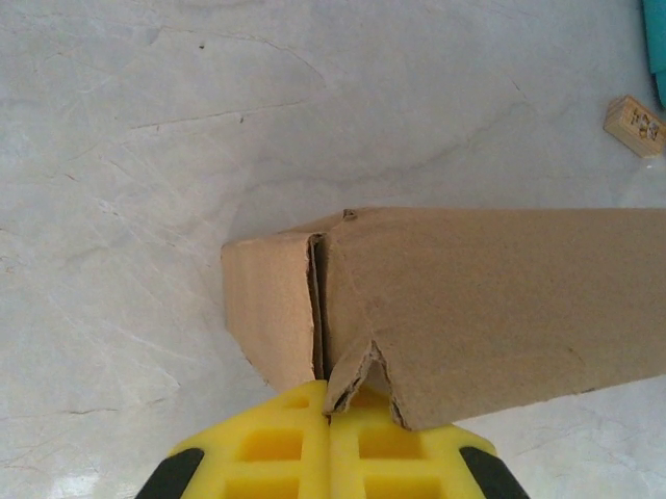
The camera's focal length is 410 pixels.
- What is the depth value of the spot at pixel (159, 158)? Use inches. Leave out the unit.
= 8.9
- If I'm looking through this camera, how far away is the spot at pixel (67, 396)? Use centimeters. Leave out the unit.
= 21.2
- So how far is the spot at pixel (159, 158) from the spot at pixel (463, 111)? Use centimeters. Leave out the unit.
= 21.2
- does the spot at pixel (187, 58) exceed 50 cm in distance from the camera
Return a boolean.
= false
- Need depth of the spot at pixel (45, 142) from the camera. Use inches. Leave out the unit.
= 8.1
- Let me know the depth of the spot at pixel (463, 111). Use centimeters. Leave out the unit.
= 29.8
